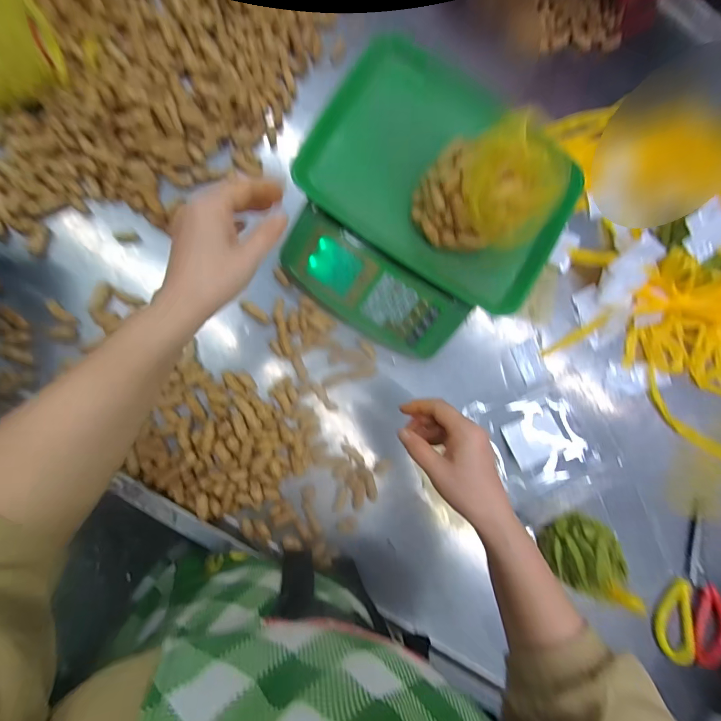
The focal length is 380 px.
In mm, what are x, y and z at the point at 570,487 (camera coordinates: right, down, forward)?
(284, 172, 515)

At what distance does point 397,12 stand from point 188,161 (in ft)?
1.267

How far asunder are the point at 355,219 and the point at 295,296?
13.5 cm

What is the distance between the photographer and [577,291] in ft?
1.874

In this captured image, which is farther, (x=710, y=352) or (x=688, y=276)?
(x=710, y=352)

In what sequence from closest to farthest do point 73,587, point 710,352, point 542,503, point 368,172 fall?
point 368,172, point 542,503, point 710,352, point 73,587

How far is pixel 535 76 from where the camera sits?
601 mm

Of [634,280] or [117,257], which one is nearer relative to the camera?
[117,257]

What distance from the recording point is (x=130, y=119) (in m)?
0.444

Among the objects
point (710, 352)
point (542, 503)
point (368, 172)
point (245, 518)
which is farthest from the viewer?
point (710, 352)

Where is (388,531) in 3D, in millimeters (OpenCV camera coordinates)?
(37, 226, 505)

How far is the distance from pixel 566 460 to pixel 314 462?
0.342 m

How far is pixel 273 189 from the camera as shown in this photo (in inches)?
12.47

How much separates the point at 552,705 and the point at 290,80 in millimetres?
701

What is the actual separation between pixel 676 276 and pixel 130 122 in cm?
71.6

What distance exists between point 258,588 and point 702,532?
0.638 metres

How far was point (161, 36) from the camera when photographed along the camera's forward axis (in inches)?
18.37

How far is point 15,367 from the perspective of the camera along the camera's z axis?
0.432m

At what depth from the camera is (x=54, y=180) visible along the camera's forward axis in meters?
0.443

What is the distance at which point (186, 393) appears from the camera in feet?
1.497

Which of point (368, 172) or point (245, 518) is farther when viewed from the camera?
point (245, 518)

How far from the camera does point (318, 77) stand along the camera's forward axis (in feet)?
1.730

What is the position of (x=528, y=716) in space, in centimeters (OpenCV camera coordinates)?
(12.8, 27.2, 29.1)
